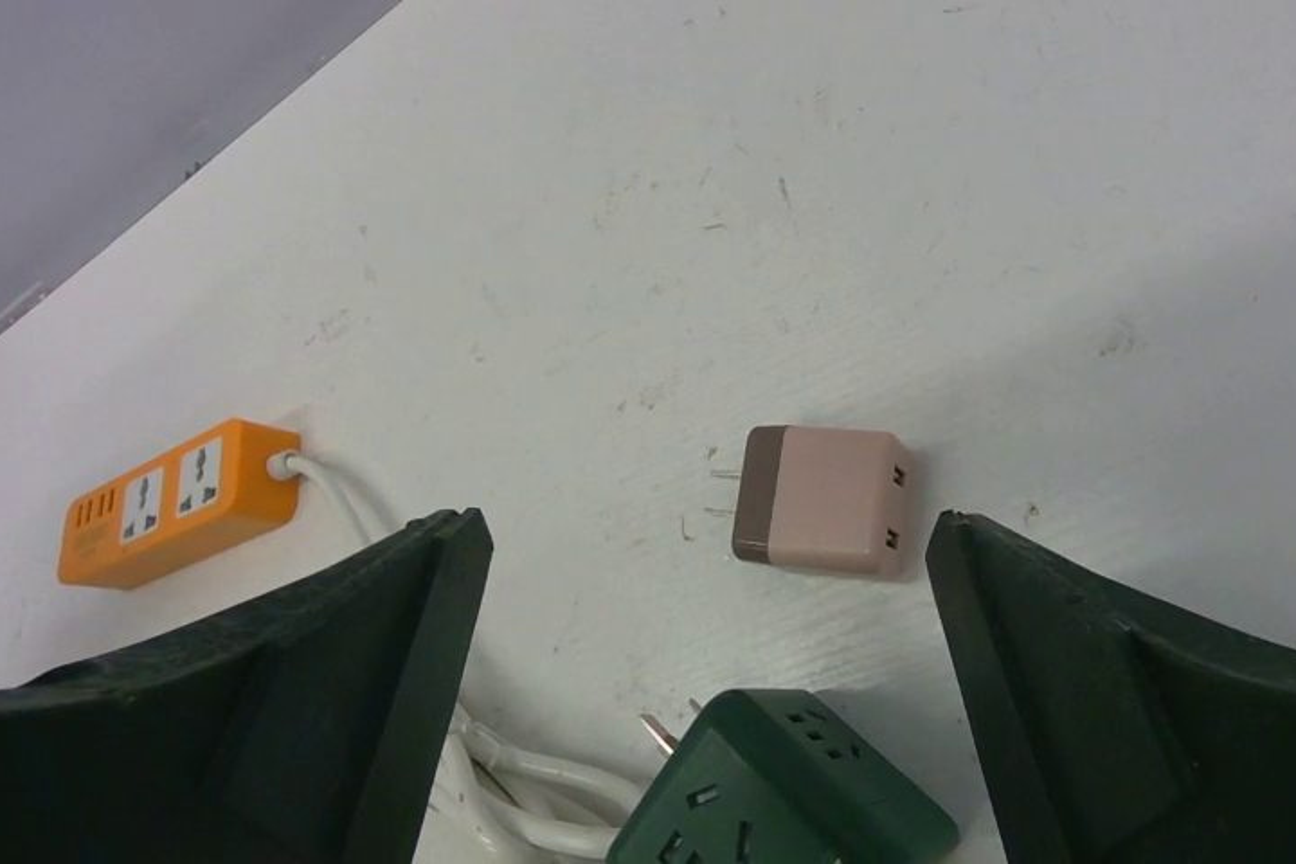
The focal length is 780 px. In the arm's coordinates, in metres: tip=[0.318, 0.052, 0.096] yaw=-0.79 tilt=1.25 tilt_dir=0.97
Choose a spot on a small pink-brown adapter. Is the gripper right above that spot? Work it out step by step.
Small pink-brown adapter: at (819, 513)
Spot straight below the gripper: (852, 577)
Error right in the image ≈ -0.006 m
Error up in the image ≈ 0.017 m
Image right, in the arm's axes = (cos(yaw), sin(yaw)) = (cos(-0.79), sin(-0.79)) = (0.704, -0.710)
Image up, in the arm's axes = (-sin(yaw), cos(yaw)) = (0.710, 0.704)
Move = error right × image right + error up × image up = -0.006 × (0.704, -0.710) + 0.017 × (0.710, 0.704) = (0.008, 0.016) m
Target = tip + move = (0.318, 0.052) + (0.008, 0.016) = (0.326, 0.068) m
Distance to move = √(0.008² + 0.016²) = 0.018 m
Lined up (within 0.02 m)? 0.018 < 0.02, so yes
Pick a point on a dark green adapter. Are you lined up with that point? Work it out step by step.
Dark green adapter: at (773, 792)
Spot straight below the gripper: (852, 577)
Error right in the image ≈ -0.006 m
Error up in the image ≈ -0.052 m
Image right, in the arm's axes = (cos(yaw), sin(yaw)) = (cos(-0.79), sin(-0.79)) = (0.704, -0.710)
Image up, in the arm's axes = (-sin(yaw), cos(yaw)) = (0.710, 0.704)
Move = error right × image right + error up × image up = -0.006 × (0.704, -0.710) + (-0.052) × (0.710, 0.704) = (-0.041, -0.032) m
Target = tip + move = (0.318, 0.052) + (-0.041, -0.032) = (0.277, 0.020) m
Distance to move = √((-0.041)² + (-0.032)²) = 0.052 m
Lined up (within 0.02 m)? 0.052 ≥ 0.02, so no
